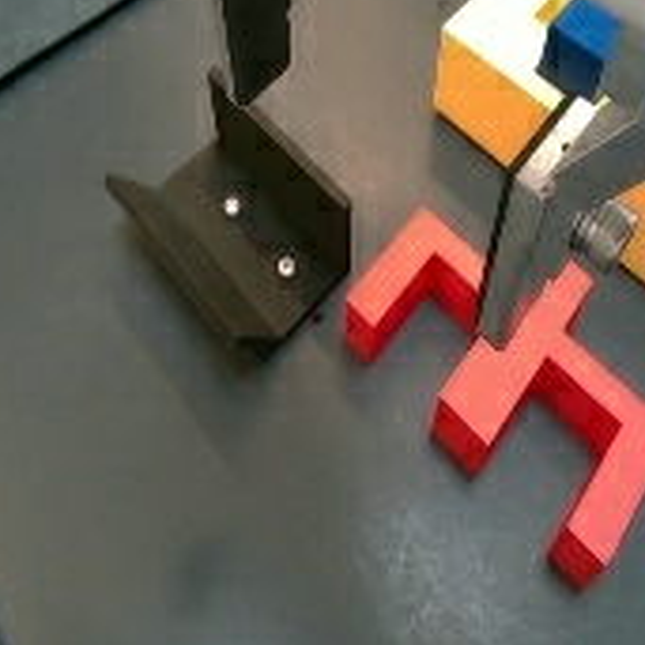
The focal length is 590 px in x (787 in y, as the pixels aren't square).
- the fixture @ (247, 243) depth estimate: 361 mm
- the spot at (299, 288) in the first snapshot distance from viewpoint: 347 mm
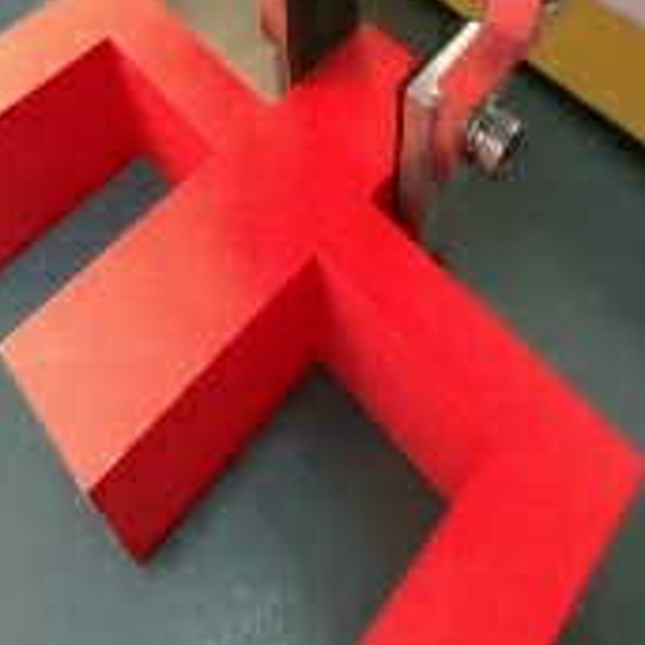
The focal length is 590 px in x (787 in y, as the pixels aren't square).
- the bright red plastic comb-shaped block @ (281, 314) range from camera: 128 mm
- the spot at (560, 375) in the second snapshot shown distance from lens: 138 mm
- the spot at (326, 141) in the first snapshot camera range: 404 mm
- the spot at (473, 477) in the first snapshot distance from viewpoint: 304 mm
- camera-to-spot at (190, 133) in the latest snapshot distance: 149 mm
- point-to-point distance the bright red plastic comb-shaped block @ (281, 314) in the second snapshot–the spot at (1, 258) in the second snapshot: 80 mm
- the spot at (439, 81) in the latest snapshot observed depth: 117 mm
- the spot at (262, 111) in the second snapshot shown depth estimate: 146 mm
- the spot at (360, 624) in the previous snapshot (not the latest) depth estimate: 276 mm
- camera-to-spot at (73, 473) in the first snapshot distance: 310 mm
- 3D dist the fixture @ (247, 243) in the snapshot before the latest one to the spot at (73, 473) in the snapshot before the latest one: 137 mm
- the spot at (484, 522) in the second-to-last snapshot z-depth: 293 mm
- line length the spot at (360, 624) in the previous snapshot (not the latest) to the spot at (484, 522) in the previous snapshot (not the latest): 73 mm
